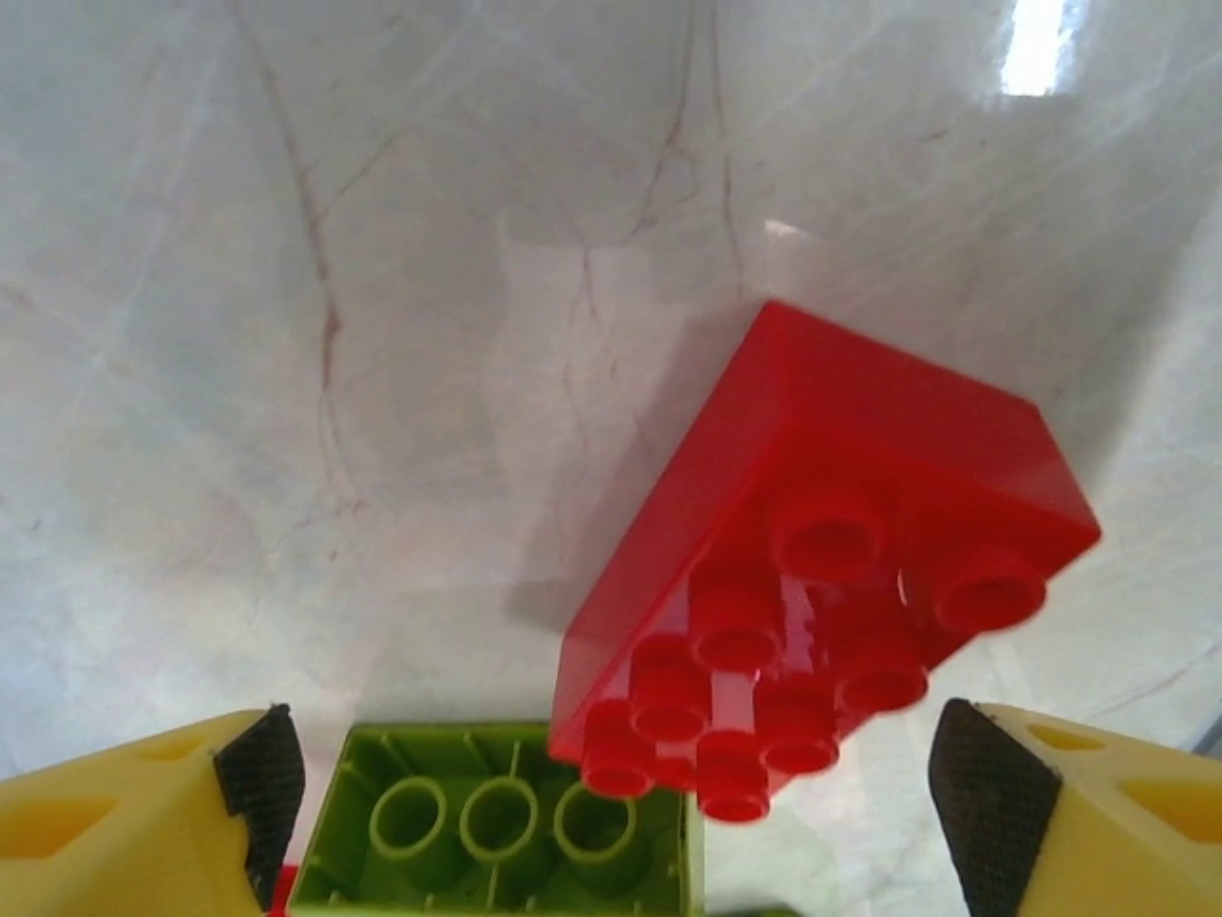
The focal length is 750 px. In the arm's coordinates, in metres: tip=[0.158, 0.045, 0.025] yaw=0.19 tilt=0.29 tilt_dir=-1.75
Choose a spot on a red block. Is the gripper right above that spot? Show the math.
Red block: pixel (863, 507)
Going straight down, the gripper lands at: (614, 744)
Offset right in the picture ≈ 0.021 m
Offset up in the picture ≈ 0.045 m
Picture right, in the arm's axes = (cos(yaw), sin(yaw)) = (cos(0.19), sin(0.19)) = (0.982, 0.189)
Picture up, in the arm's axes = (-sin(yaw), cos(yaw)) = (-0.189, 0.982)
Move = offset right · picture right + offset up · picture up = 0.021 · (0.982, 0.189) + 0.045 · (-0.189, 0.982) = (0.012, 0.048) m
New position = tip + move = (0.158, 0.045) + (0.012, 0.048) = (0.170, 0.093) m
Length of the move = √(0.012² + 0.048²) = 0.049 m
Lined up (within 0.02 m)? 0.049 ≥ 0.02, so no
